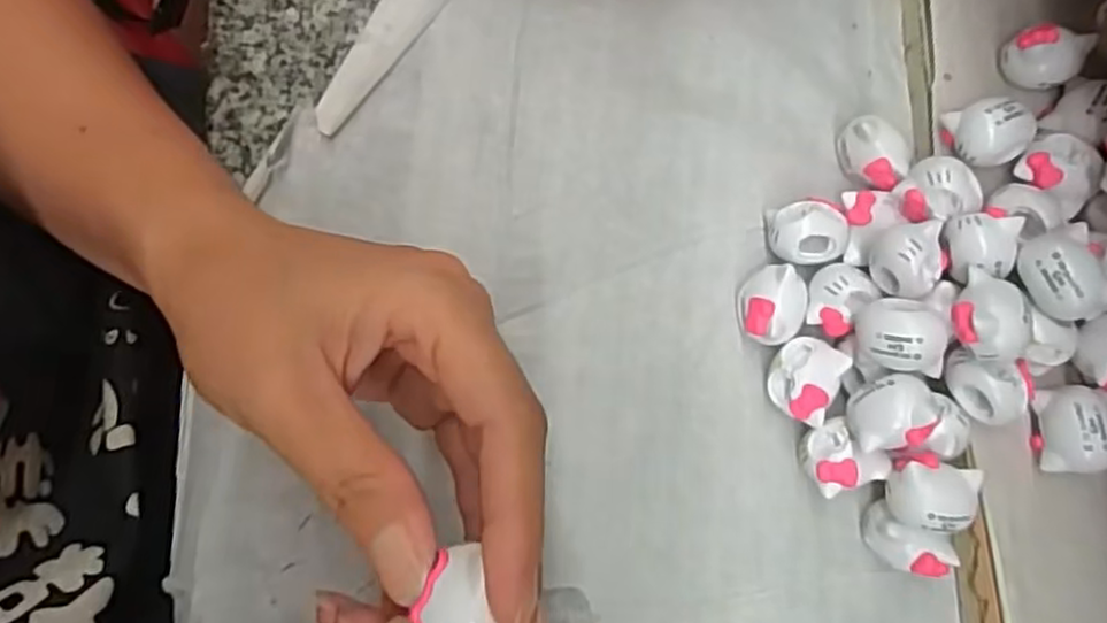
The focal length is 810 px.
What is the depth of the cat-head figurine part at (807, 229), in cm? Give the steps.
Endpoints: (765, 233), (850, 233)
Physical span: about 2.8 cm
Span in pixels = 850 - 765 = 85 px
Distance = focal length * physical span / span in pixels = 810 * 2.8 / 85 = 26.7 cm
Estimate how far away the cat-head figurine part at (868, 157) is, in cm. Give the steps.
Endpoints: (873, 115), (873, 189)
Physical span: about 2.5 cm
Span in pixels = 189 - 115 = 74 px
Distance = focal length * physical span / span in pixels = 810 * 2.5 / 74 = 27.4 cm
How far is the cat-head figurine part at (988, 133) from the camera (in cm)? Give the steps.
Endpoints: (941, 130), (1037, 130)
Physical span: about 3.1 cm
Span in pixels = 1037 - 941 = 96 px
Distance = focal length * physical span / span in pixels = 810 * 3.1 / 96 = 26.2 cm
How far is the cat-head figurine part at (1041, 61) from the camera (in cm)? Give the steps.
Endpoints: (998, 54), (1089, 54)
Physical span: about 3.0 cm
Span in pixels = 1089 - 998 = 91 px
Distance = focal length * physical span / span in pixels = 810 * 3.0 / 91 = 26.7 cm
